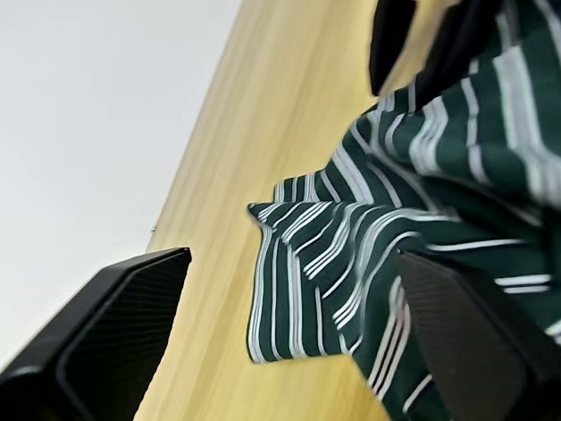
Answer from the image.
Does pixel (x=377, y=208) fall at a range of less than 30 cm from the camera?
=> Yes
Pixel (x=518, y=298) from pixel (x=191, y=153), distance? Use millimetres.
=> It's about 690 mm.
